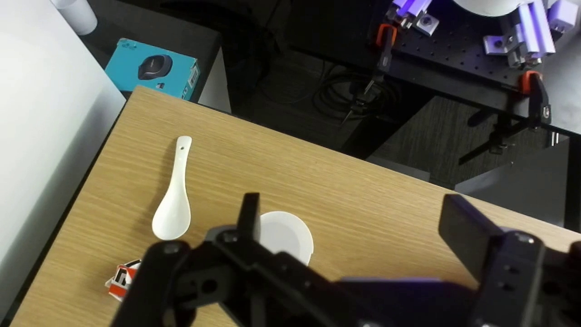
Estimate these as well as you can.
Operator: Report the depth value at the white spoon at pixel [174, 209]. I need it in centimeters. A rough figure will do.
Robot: 41
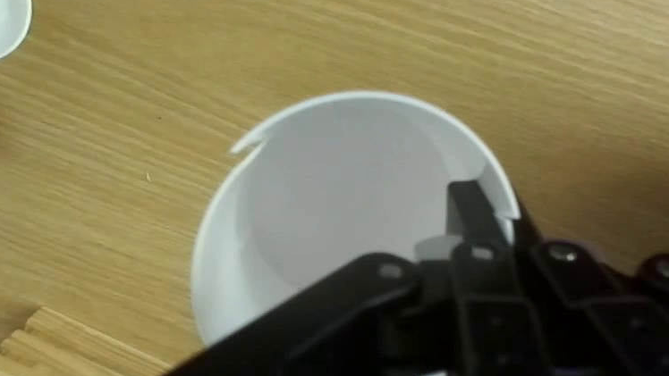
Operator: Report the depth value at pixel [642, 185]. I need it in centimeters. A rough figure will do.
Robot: 33
